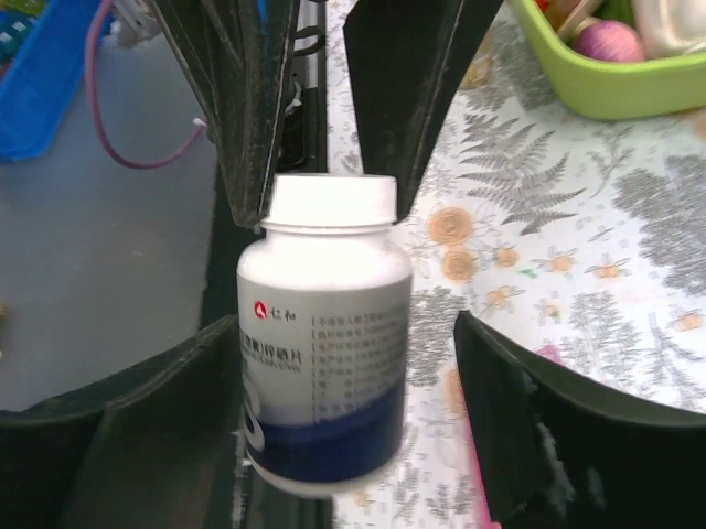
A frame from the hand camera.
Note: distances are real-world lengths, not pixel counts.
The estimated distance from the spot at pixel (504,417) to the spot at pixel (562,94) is 15.4 inches.
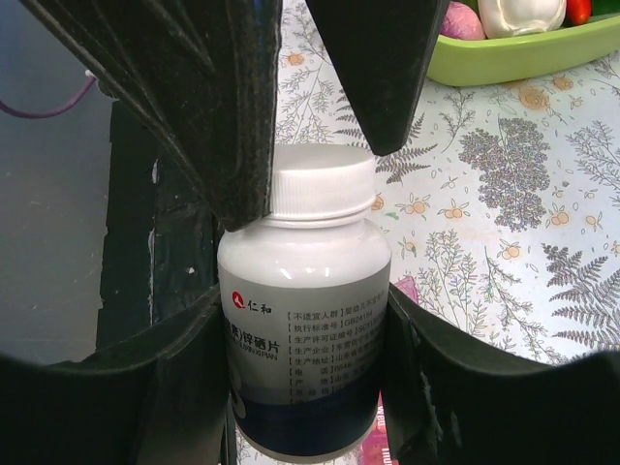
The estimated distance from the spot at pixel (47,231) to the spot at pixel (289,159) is 16.8 inches.
